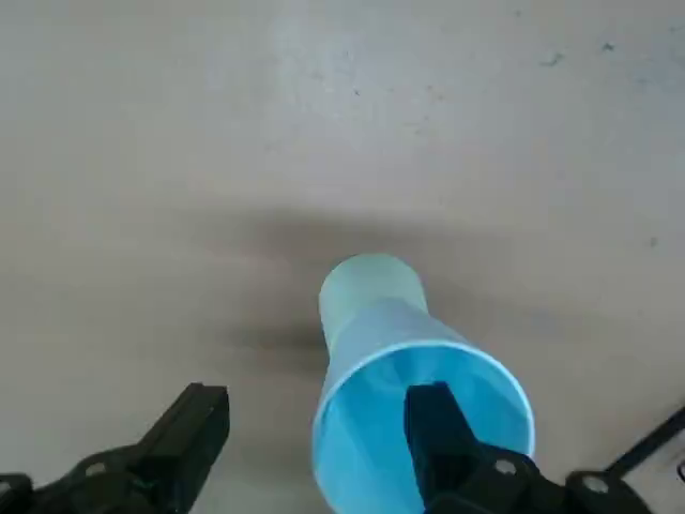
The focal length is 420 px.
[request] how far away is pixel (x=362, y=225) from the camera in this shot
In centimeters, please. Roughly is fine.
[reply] 28 centimeters.
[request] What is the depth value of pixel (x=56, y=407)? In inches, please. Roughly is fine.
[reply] 12 inches.
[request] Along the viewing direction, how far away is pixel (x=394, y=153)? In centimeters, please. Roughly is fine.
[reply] 27 centimeters.
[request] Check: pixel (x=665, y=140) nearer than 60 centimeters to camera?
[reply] Yes.
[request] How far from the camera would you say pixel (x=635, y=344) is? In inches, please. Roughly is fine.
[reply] 12 inches.
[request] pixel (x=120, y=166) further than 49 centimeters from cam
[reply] No.
